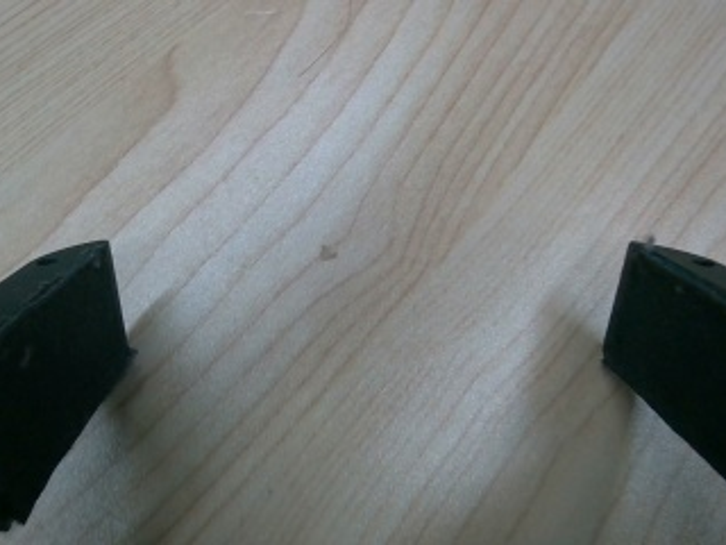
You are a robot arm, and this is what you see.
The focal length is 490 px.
deeper object, pixel (659, 128) vs pixel (241, 462): pixel (659, 128)
pixel (232, 214) depth (from camera) (m): 0.106
pixel (554, 339) depth value (m): 0.101
pixel (212, 128) distance from viewpoint (m): 0.114
depth to pixel (293, 437) (m): 0.089
